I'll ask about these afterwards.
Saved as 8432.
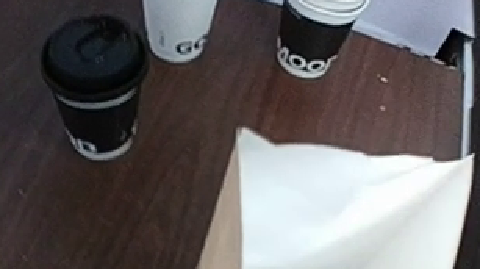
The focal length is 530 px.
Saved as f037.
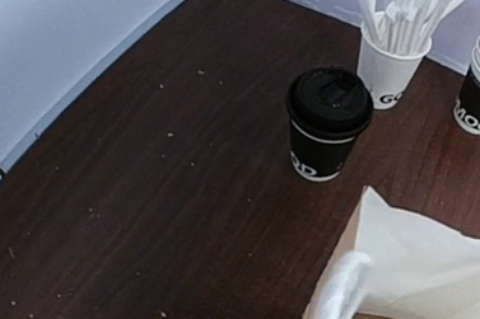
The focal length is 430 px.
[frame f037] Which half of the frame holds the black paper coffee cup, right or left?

Right

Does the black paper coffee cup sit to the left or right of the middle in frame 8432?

Left

